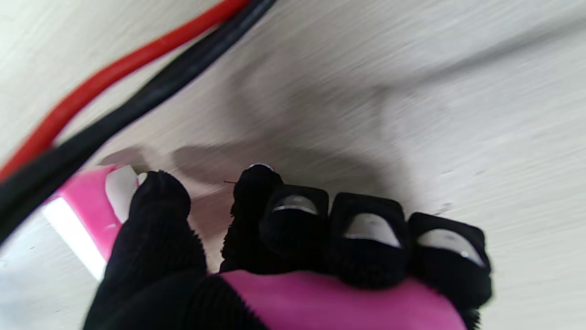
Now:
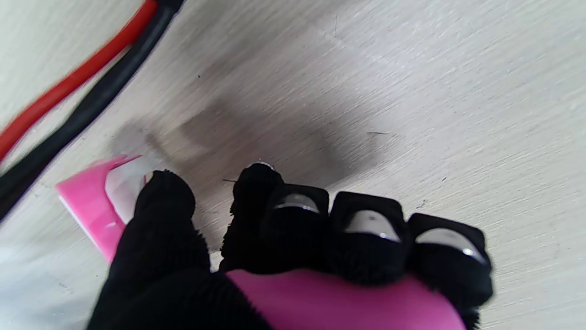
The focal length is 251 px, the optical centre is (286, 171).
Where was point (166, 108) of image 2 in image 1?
[125, 27]
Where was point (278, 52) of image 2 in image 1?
out of view
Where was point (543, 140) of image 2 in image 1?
out of view
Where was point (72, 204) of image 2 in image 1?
moved
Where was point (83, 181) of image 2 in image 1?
moved
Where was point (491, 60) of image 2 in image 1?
out of view
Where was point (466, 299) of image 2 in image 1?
on the gripper
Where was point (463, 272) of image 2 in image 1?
on the gripper
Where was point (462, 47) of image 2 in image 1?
out of view
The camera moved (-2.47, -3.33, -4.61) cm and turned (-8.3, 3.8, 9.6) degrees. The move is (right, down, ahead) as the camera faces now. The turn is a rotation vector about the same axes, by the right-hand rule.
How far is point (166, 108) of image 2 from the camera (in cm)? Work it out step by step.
Match in image 1: (125, 27)
Lens distortion: small
Corrected for the turn = (125, 27) rotated by (8.3, -3.8, -9.6) degrees = (54, 1)
Shift in x = 54 − 166 = -112 px
Pixels from centre = 54 − 286 = -232 px
Depth = (focal length × move right − pixels from centre × move ahead) ÷ shift = (251 × (-2.47) − (-232) × (-4.61)) ÷ (-112) = (-619.97 − 1069.52) ÷ (-112) = -1689.49 ÷ (-112) = 15.1 cm
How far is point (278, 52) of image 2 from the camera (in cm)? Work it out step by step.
Match in image 1: out of view, so can't triangulate
Depth by eye ≈ 12.8 cm
